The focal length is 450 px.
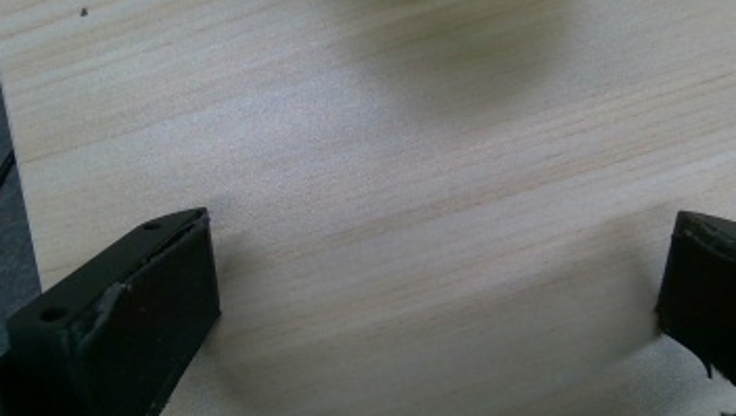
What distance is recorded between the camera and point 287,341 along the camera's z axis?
9.9cm

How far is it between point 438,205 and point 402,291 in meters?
0.020

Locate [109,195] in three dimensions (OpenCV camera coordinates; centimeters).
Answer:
(-5.9, -0.3, 10.6)

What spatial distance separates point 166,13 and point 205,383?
87mm

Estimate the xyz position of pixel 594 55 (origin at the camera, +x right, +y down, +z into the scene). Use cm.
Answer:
(5.3, -3.6, 10.2)

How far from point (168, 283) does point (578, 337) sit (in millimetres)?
82

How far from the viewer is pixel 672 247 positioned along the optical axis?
0.079 m

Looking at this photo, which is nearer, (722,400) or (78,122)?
(722,400)

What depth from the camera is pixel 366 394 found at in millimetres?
97

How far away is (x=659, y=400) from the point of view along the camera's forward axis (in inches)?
3.64

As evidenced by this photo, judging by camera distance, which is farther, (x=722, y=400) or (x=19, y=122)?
(x=19, y=122)

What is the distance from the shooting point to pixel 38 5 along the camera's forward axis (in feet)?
0.372

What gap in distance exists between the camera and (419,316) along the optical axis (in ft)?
0.321

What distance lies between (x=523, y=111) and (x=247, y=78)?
0.065 meters

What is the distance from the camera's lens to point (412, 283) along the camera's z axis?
9.9 cm

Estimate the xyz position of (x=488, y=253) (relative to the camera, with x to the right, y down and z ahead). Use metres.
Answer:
(0.027, 0.010, 0.098)

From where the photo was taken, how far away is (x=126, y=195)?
10.6 centimetres

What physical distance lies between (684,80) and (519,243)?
5.5 centimetres

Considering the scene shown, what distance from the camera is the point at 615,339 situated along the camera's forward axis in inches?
3.72

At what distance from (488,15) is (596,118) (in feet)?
0.115
